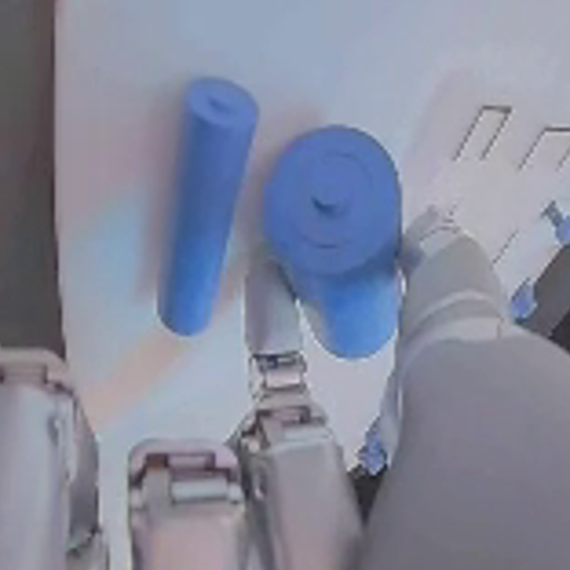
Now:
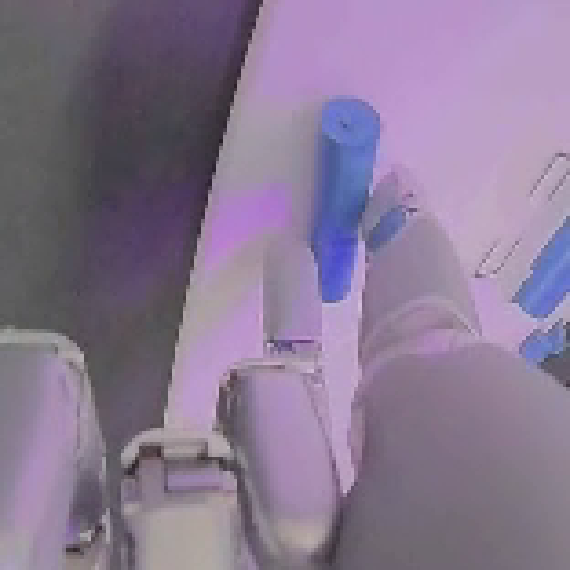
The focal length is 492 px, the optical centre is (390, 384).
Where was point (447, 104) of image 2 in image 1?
[333, 59]
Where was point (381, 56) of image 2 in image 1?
[227, 14]
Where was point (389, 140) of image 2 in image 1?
[264, 117]
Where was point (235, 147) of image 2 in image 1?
[61, 158]
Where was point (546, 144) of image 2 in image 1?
[467, 97]
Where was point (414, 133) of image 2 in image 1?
[295, 100]
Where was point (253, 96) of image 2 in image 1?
[68, 94]
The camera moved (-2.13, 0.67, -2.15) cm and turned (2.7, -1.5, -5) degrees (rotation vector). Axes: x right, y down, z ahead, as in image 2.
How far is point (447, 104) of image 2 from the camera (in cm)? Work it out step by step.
Match in image 1: (333, 59)
Lens distortion: too large to triangulate
Depth ~ 12.8 cm
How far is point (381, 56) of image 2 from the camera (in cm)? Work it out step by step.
Match in image 1: (227, 14)
Lens distortion: too large to triangulate
Depth ~ 10.3 cm
